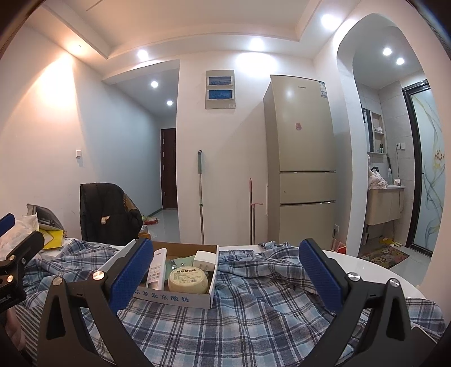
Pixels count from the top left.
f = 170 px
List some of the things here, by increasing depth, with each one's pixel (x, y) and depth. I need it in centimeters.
1. white power adapter: [205, 260]; 33.2 cm
2. cardboard box: [174, 250]; 41.9 cm
3. beige refrigerator: [301, 203]; 125.7 cm
4. black jacket: [108, 215]; 127.2 cm
5. brown wooden door: [168, 140]; 430.2 cm

